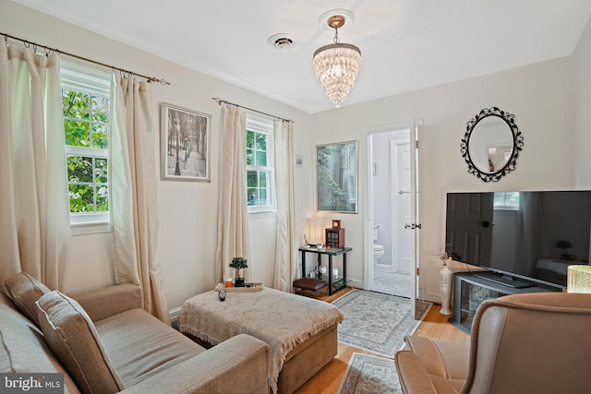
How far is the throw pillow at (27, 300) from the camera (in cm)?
145.7
